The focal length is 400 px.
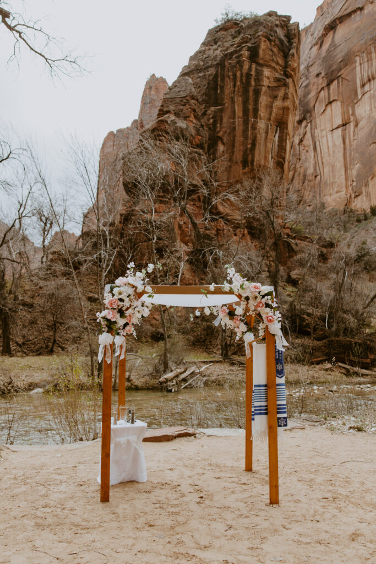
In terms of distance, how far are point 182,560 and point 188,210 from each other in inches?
858

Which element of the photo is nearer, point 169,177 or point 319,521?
point 319,521

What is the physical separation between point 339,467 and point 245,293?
10.2 ft

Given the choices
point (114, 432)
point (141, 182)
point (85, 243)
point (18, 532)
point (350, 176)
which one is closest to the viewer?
point (18, 532)

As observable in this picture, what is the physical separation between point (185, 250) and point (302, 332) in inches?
313

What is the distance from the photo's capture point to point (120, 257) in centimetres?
2405

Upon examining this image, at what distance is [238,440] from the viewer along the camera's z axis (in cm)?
744

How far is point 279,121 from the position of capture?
27047 mm

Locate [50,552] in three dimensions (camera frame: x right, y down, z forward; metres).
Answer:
(-1.12, 2.20, 3.28)

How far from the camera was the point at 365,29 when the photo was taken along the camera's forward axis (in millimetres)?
39125

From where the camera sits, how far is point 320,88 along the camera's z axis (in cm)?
4309

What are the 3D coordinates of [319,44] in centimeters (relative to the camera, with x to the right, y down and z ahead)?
(1488, -2698, 4584)

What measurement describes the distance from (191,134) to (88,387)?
58.5ft

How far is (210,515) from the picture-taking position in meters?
4.09

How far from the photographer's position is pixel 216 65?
2764 cm

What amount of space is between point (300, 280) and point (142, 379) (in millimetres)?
13445

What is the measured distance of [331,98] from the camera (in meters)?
41.5

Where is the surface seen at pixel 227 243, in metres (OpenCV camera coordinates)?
(2.12, -2.07, 21.84)

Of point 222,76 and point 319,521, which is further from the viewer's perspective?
point 222,76

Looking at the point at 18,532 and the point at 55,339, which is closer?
the point at 18,532

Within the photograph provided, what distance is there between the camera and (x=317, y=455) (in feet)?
20.9

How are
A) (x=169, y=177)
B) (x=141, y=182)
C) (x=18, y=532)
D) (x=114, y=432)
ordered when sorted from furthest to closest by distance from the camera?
(x=169, y=177), (x=141, y=182), (x=114, y=432), (x=18, y=532)

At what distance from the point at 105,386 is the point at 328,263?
2391 centimetres
